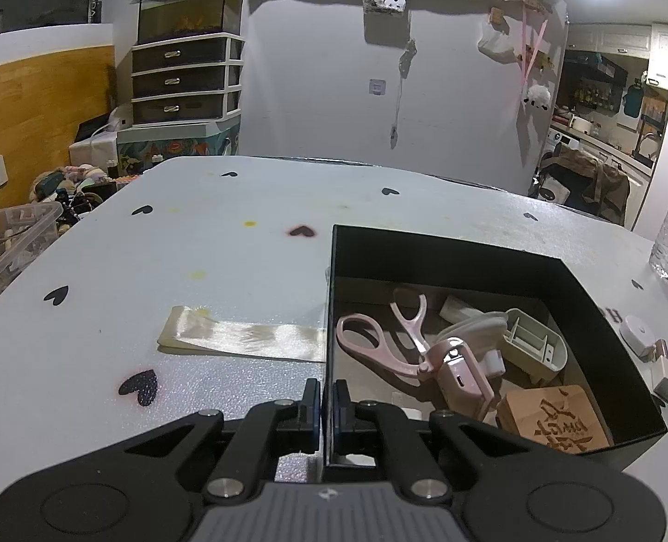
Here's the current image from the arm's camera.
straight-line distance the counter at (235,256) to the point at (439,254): 187 mm
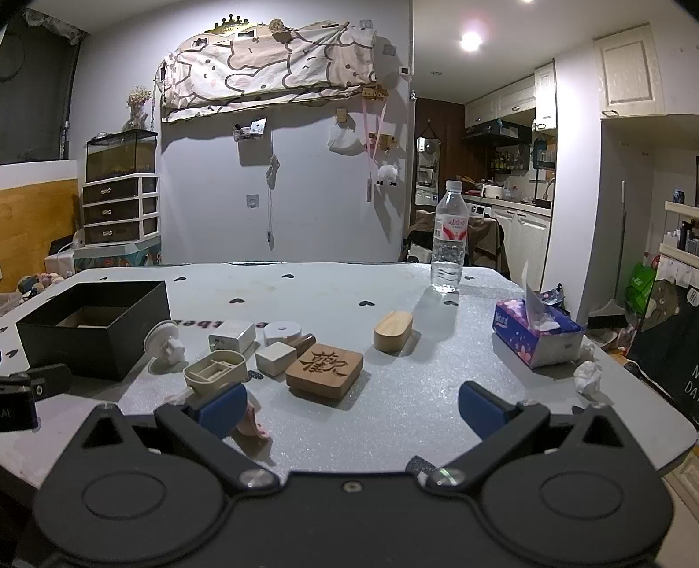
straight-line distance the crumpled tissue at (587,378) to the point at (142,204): 1497 mm
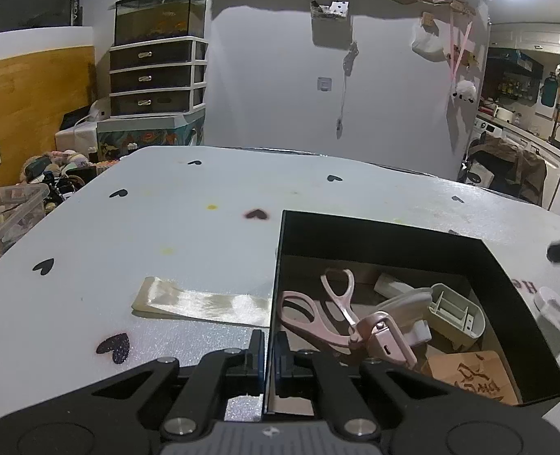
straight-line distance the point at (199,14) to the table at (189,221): 989 mm
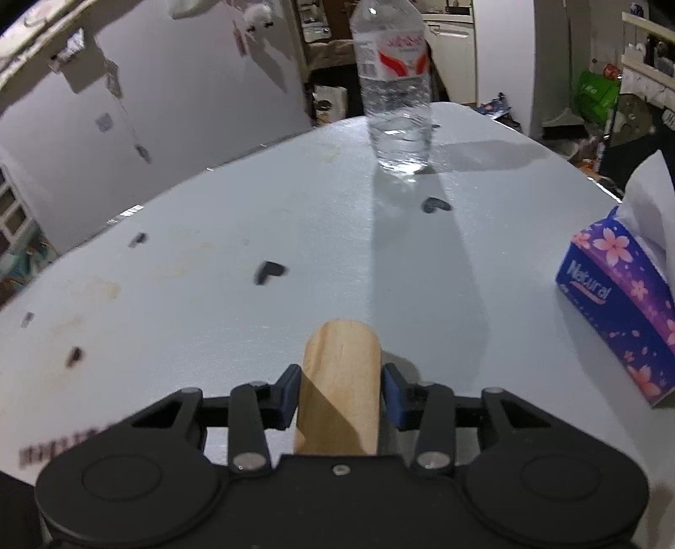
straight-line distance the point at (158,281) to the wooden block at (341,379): 235 mm
